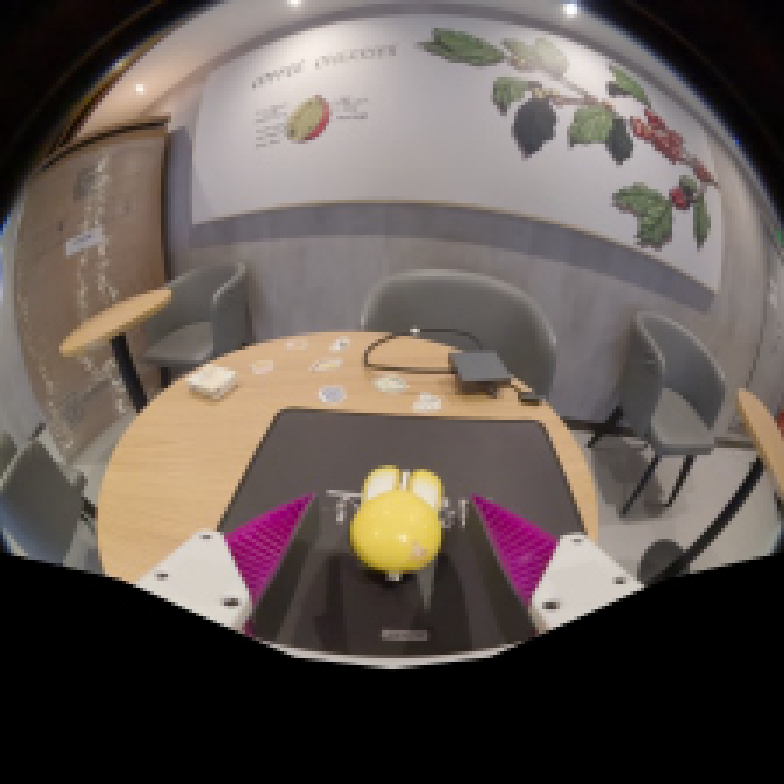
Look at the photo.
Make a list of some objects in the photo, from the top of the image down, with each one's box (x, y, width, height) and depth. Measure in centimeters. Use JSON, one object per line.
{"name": "gray chair", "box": [144, 262, 104, 120], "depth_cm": 154.1}
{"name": "gray chair", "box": [360, 270, 196, 126], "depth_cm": 103.7}
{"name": "round wooden table", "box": [98, 332, 500, 252], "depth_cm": 24.5}
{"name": "white small box", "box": [186, 364, 52, 35], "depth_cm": 35.4}
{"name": "sticker", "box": [374, 374, 36, 22], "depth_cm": 39.4}
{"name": "sticker", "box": [318, 385, 28, 21], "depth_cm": 37.0}
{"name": "sticker", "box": [413, 392, 28, 21], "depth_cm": 35.8}
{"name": "black mat", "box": [220, 410, 361, 244], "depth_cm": 16.7}
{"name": "yellow toy", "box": [350, 466, 91, 115], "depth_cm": 18.0}

